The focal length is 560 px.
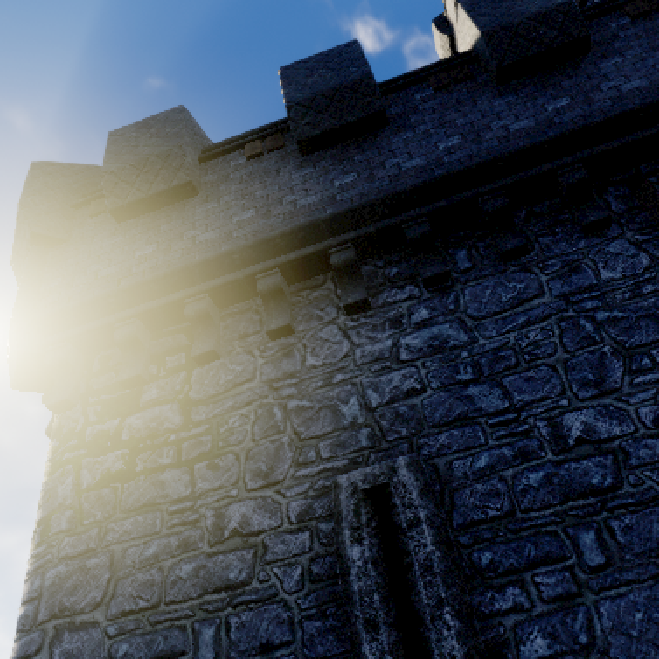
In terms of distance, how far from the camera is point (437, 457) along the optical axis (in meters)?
5.44

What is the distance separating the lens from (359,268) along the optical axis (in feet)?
23.2

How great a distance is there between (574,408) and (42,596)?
5740 mm

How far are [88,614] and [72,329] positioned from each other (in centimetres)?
365

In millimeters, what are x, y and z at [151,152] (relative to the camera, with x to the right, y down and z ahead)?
(-2652, -2651, 8725)

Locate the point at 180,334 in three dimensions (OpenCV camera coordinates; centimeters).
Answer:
(-196, 8, 765)

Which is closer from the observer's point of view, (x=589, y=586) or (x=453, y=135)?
(x=589, y=586)

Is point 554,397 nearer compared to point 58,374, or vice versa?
point 554,397

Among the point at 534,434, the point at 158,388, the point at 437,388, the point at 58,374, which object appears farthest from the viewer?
the point at 58,374

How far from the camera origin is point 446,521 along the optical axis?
5030 millimetres

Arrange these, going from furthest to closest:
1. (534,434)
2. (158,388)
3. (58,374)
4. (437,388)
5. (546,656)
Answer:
1. (58,374)
2. (158,388)
3. (437,388)
4. (534,434)
5. (546,656)

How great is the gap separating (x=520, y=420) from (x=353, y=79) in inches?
219

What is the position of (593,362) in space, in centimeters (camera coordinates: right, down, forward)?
(269, 34, 549)

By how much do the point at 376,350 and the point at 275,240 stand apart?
6.94 ft

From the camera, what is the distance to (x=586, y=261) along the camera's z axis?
6248 millimetres

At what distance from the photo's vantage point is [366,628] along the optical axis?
4.52 m

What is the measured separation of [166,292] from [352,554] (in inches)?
173

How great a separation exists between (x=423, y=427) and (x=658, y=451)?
85.3 inches

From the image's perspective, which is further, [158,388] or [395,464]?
[158,388]

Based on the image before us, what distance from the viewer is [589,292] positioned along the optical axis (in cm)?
598

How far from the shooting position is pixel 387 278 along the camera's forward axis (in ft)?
23.2

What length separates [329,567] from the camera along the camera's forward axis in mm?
5161

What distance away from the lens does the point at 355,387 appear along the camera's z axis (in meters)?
6.25
